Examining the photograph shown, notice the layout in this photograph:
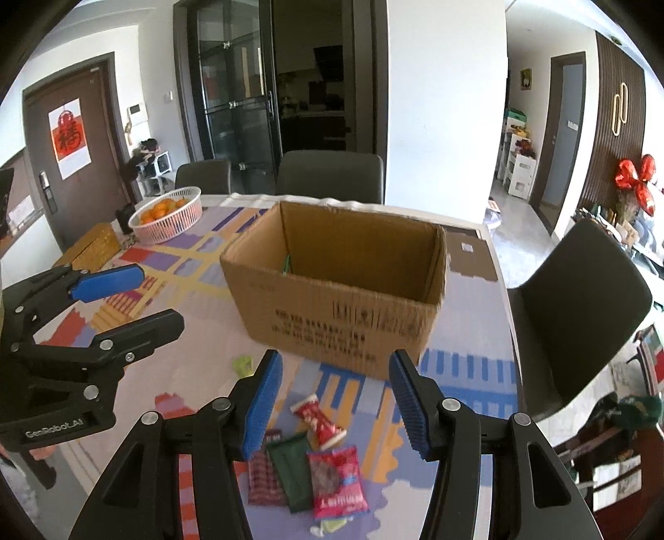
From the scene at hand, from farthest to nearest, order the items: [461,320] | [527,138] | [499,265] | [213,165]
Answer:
[527,138] > [213,165] > [499,265] > [461,320]

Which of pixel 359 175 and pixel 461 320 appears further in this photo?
pixel 359 175

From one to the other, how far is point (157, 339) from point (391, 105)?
4.451 ft

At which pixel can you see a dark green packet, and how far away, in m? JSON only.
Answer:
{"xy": [291, 470], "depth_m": 0.211}

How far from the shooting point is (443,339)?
1.122ft

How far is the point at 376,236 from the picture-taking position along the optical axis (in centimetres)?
32.8

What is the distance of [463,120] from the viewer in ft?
3.095

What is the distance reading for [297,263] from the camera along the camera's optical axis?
412 mm

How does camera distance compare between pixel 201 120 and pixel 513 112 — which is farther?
pixel 513 112

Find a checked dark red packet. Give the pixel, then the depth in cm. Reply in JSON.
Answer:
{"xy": [264, 478], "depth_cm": 20.7}

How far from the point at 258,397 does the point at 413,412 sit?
56mm

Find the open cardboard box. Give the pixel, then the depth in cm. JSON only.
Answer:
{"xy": [345, 320], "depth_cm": 23.8}

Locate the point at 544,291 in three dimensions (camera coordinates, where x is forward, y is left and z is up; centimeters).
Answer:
(56.2, -60.6, -1.6)

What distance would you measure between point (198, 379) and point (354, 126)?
1601 millimetres

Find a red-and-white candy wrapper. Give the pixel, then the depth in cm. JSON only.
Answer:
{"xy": [318, 420], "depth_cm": 25.1}

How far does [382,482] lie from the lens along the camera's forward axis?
20.8 cm

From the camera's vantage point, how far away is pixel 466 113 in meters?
0.913

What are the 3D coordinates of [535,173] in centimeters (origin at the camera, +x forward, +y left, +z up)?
(227.7, -253.8, 143.9)

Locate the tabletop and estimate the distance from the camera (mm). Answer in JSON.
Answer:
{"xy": [469, 366], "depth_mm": 305}

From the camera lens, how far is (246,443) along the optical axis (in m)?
0.063

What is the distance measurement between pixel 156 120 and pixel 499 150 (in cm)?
421.1

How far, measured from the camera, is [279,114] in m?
1.356
